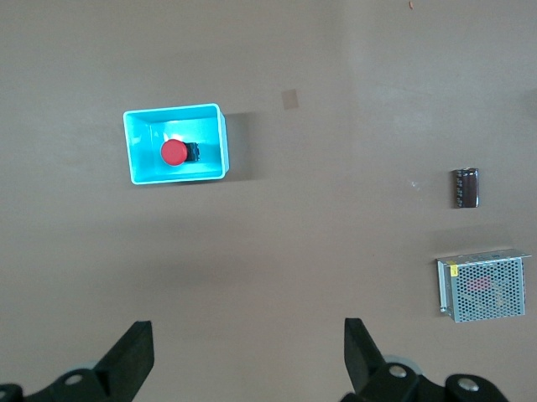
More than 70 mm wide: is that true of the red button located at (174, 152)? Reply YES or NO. NO.
